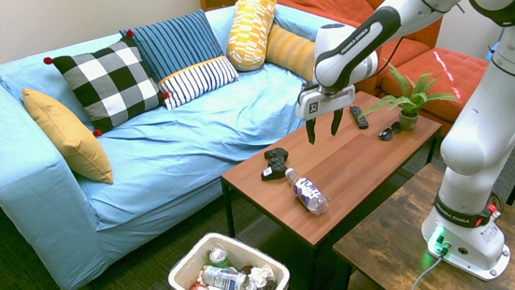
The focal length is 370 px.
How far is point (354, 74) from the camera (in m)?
0.886
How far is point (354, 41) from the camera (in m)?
0.812
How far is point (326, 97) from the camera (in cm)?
106.0
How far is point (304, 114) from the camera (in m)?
1.030
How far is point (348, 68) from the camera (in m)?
0.843
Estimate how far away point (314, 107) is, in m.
1.042
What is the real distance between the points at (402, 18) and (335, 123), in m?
0.455
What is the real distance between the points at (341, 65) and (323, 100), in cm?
21.8
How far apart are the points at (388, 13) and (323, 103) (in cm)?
36.0
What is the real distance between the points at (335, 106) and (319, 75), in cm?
22.2
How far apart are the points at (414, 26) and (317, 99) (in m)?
0.349
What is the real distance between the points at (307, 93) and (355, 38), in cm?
25.3
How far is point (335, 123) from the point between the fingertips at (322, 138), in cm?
6.0
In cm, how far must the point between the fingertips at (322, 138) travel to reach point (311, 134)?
6.7
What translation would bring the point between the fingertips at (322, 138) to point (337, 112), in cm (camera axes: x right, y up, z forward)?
4.3, 8.0, -2.9
